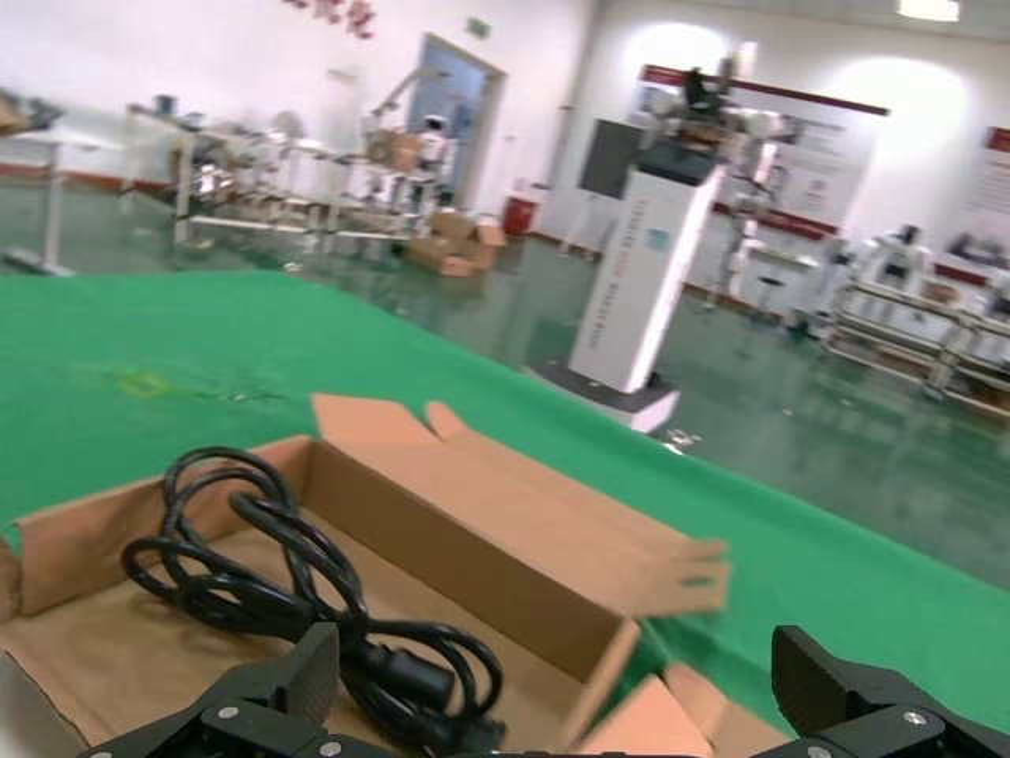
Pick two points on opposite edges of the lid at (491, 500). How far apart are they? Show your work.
Actual size ≈ 28.6 cm
Opposite edges: (318, 419), (711, 603)
Size in the image = √((711 - 318)² + (603 - 419)²) = 434 px
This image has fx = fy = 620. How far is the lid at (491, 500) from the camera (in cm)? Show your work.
Depth = focal length · actual size / size in the image = 620 · 28.6 / 434 = 40.9 cm
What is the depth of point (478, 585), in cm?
37.1
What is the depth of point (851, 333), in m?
5.52
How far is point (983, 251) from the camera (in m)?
5.38
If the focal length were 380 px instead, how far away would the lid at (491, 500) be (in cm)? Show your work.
Depth = focal length · actual size / size in the image = 380 · 28.6 / 434 = 25.0 cm
